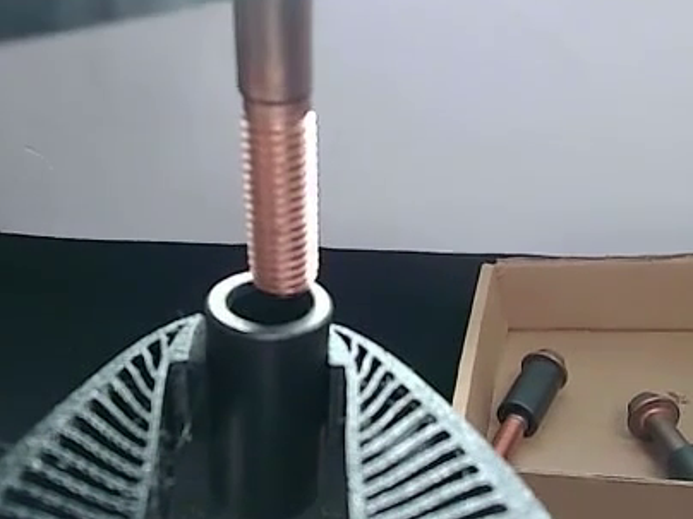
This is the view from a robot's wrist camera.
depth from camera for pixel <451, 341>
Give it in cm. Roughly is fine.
Estimated at 42 centimeters.
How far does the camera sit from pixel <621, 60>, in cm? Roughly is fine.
42 centimeters.
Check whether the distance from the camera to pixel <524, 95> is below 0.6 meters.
yes
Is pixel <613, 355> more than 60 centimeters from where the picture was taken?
no
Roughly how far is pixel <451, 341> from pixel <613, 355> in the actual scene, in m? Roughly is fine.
Roughly 0.08 meters in a straight line.
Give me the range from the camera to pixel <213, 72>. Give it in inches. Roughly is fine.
Maybe 21 inches.
